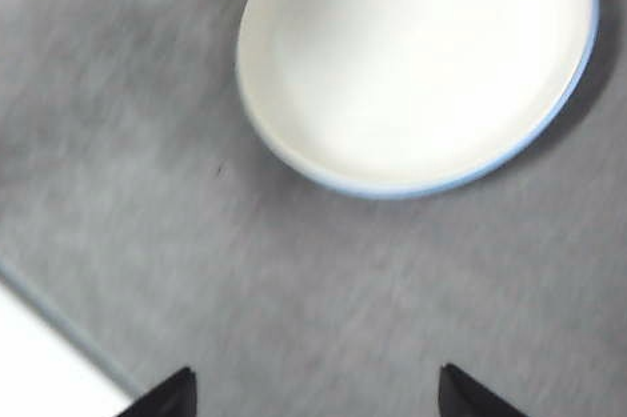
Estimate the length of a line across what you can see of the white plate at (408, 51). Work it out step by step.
True size ≈ 20.7 cm
Edge pixels: (238, 60), (586, 60)
Size in the image = 586 - 238 = 348 px
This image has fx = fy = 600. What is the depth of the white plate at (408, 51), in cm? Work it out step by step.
Depth = focal length · true size / size in the image = 600 · 20.7 / 348 = 35.7 cm
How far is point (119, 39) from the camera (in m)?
0.483
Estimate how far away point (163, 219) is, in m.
0.419
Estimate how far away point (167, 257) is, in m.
0.408
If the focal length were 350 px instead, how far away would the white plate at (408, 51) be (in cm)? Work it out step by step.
Depth = focal length · true size / size in the image = 350 · 20.7 / 348 = 20.8 cm
